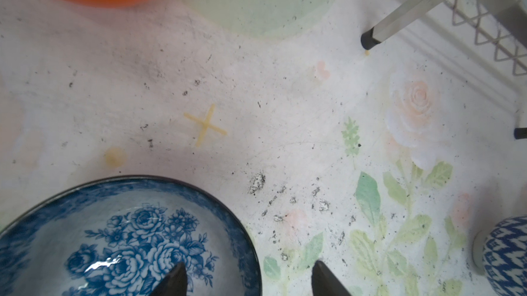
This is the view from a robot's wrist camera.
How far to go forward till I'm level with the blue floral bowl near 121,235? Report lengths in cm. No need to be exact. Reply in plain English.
For the fingertips to be even with the blue floral bowl near 121,235, the arm must advance 3 cm.

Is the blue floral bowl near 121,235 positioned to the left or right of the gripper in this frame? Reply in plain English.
The side of the gripper that the blue floral bowl near 121,235 is on is the left.

